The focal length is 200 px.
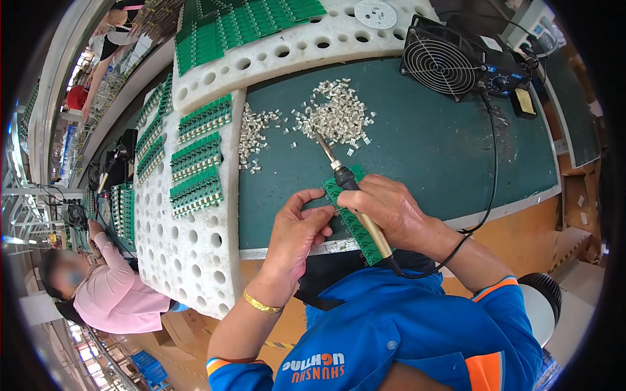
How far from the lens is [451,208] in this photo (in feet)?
0.84

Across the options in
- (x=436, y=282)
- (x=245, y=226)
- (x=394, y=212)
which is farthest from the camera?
(x=436, y=282)

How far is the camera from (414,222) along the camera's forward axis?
0.21 metres

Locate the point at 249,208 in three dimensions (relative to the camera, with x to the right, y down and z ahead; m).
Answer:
(-0.102, 0.016, 0.333)

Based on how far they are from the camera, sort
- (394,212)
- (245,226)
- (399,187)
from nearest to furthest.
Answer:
(394,212)
(399,187)
(245,226)

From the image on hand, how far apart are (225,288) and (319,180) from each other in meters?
0.25

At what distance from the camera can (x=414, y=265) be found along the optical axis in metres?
0.41

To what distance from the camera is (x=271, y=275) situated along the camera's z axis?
0.697 feet

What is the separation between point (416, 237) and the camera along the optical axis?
213mm

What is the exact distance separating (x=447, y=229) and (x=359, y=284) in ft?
0.70

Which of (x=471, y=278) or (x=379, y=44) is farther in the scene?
(x=379, y=44)

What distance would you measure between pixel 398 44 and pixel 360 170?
238 millimetres

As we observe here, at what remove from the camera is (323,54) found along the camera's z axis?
0.858ft

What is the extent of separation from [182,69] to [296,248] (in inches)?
15.98

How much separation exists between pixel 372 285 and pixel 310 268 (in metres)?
0.18

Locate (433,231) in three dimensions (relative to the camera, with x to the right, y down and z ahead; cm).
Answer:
(16.0, 4.2, 22.0)

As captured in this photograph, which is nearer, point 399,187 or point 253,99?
point 399,187

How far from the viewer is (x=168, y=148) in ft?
1.14

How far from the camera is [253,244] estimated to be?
0.33 m

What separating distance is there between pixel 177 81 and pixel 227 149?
0.679ft

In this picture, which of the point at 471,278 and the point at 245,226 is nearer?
the point at 471,278

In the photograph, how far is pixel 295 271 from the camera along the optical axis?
0.760 feet

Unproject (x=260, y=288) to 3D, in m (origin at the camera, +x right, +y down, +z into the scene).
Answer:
(-0.057, 0.104, 0.212)
